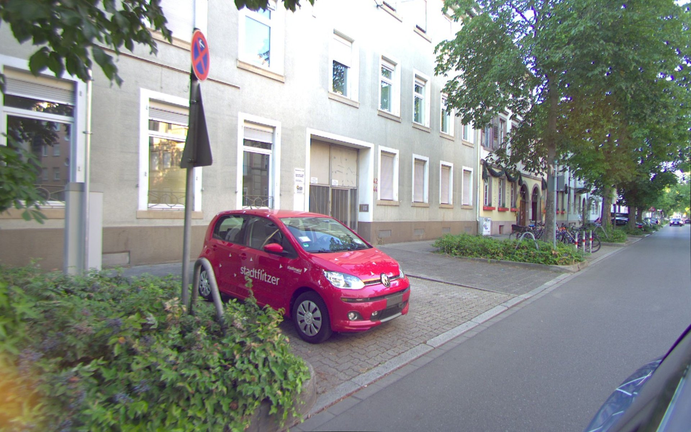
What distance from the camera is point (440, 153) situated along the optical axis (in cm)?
1766

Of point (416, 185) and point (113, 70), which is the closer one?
point (113, 70)

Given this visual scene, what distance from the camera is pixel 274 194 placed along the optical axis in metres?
10.7

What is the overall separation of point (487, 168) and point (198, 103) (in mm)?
20884

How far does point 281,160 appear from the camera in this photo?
10721 mm

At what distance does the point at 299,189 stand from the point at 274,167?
1092 millimetres

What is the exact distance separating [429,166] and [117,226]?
13.2m

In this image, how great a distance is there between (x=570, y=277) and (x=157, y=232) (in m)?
9.89

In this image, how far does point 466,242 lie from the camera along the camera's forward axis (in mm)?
11790

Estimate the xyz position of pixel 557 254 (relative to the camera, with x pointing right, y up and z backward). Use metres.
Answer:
(6.07, -1.15, -10.02)

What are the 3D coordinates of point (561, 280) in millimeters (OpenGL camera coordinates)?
(5077, -1533, -8235)

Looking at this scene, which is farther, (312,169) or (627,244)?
(627,244)

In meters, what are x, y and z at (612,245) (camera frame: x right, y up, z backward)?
(13.78, -1.64, -18.15)

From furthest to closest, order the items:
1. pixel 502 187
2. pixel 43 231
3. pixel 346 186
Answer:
pixel 502 187
pixel 346 186
pixel 43 231

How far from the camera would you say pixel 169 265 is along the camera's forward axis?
800 centimetres

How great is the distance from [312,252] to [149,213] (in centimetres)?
552

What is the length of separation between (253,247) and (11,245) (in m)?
4.92

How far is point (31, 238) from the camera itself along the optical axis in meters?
6.60

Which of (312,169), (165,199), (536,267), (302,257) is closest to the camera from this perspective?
(302,257)

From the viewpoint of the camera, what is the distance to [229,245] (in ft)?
17.5

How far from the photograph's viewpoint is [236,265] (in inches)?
202

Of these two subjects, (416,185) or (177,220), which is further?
(416,185)

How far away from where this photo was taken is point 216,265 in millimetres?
5498
